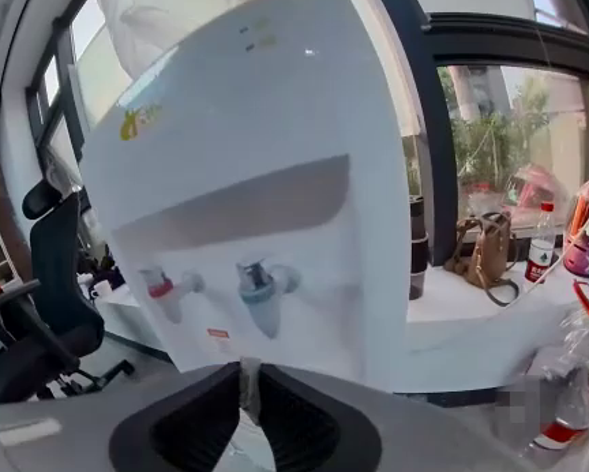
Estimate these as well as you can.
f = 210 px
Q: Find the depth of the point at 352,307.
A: about 144 millimeters
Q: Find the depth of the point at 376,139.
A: about 95 millimeters
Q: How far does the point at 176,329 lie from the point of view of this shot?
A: about 223 millimeters
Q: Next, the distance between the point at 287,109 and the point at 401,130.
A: about 679 millimeters
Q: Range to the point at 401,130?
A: about 617 millimeters
